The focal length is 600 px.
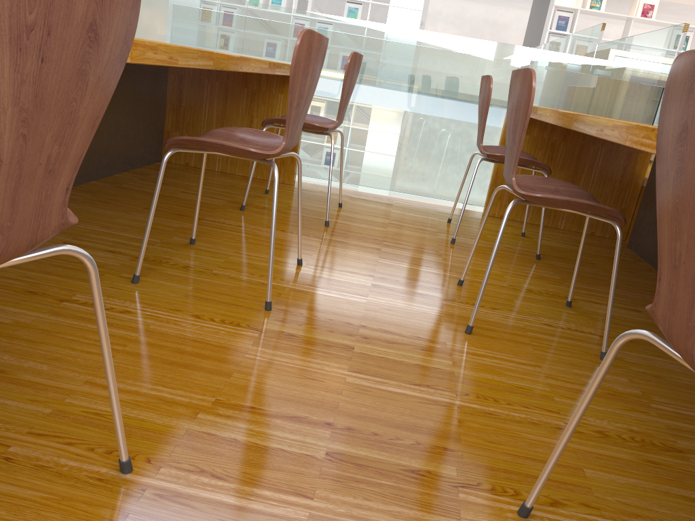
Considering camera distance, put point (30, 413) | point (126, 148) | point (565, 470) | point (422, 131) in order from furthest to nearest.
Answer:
point (422, 131) > point (126, 148) > point (565, 470) > point (30, 413)

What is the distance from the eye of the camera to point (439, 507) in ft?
3.05

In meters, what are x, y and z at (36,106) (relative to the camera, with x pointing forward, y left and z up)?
(0.54, 0.28, 0.14)

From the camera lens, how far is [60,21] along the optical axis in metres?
0.53

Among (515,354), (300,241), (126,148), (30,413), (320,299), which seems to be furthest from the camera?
(126,148)

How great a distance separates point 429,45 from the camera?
7510 millimetres

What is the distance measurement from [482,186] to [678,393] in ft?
6.40

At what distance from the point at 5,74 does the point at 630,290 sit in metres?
2.28

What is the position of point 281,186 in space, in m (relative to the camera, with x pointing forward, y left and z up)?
(3.12, 0.34, 0.39)

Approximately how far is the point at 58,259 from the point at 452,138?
2164mm

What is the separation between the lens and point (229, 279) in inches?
67.7

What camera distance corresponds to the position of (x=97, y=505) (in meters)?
0.82

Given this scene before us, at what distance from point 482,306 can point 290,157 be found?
163 cm

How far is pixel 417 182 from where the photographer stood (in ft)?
10.8

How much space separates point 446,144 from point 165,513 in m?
2.70

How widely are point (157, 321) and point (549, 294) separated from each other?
1.33 meters

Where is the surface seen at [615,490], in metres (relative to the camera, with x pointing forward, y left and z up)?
(1.04, -0.46, -0.40)

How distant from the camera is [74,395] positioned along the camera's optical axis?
1.06 m

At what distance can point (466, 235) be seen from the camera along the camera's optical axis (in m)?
2.73

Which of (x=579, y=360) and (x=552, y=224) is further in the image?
(x=552, y=224)

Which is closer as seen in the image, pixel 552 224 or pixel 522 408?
pixel 522 408

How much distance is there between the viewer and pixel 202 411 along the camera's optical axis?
107cm
